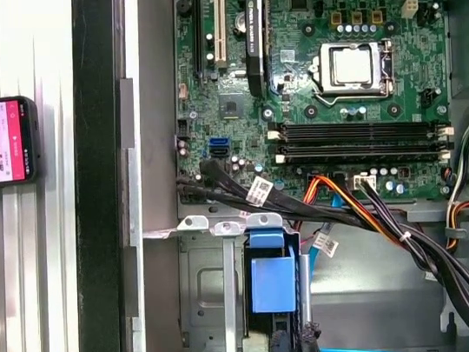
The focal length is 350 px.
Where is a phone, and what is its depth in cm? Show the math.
Position in the image: (16, 116)
Edge pixels: (16, 96), (16, 183)
Size in pixels = 183 − 96 = 87 px
Physical size ≈ 7.9 cm
Depth = focal length × physical size ÷ size in pixels = 350 × 7.9 ÷ 87 = 31.8 cm
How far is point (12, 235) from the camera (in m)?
0.32
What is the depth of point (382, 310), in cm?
32.4
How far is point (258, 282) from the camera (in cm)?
16.6
